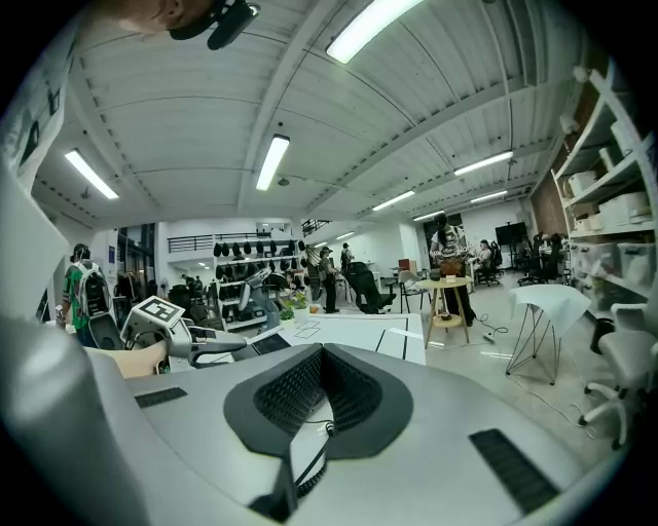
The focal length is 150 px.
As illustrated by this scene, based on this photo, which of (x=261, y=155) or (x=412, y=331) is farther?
(x=261, y=155)

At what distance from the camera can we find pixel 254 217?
12.369 feet

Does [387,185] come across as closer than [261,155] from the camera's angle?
No

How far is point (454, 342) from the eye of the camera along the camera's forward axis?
4.759 ft

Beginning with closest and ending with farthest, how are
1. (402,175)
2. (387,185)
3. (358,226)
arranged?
1. (402,175)
2. (387,185)
3. (358,226)

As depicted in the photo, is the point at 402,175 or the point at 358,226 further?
the point at 358,226

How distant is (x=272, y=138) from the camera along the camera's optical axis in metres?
1.450

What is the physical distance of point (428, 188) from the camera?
3.468 meters

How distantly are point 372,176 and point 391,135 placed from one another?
1.214m

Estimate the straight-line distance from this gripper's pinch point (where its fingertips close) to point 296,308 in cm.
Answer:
65.9

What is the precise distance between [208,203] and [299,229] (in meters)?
2.506

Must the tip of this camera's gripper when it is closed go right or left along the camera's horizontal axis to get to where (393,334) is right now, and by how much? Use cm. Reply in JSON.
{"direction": "right", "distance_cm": 23.1}

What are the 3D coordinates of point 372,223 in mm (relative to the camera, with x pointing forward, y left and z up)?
(5131, -1602, 1512)

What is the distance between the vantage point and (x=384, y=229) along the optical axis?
4.930 m

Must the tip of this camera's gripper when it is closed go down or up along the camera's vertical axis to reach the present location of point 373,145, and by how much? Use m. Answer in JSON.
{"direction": "up", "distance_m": 2.113}

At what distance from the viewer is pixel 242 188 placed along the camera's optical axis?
251.4cm

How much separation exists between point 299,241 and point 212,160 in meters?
2.503

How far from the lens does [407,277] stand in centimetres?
266.3

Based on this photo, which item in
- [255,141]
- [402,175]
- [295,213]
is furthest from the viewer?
[295,213]

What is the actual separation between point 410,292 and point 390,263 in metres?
2.685

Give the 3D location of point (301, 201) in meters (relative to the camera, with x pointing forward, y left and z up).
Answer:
(4.073, 0.668, 1.804)

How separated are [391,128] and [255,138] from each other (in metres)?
1.949

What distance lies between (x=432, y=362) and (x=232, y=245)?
375.6cm

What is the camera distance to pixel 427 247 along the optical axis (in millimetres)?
5030

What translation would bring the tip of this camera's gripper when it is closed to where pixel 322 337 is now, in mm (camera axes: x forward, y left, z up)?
(448, 7, -210)

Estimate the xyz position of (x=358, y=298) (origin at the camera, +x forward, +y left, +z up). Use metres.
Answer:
(2.379, -0.503, -0.486)

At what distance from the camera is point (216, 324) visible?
110.11 inches
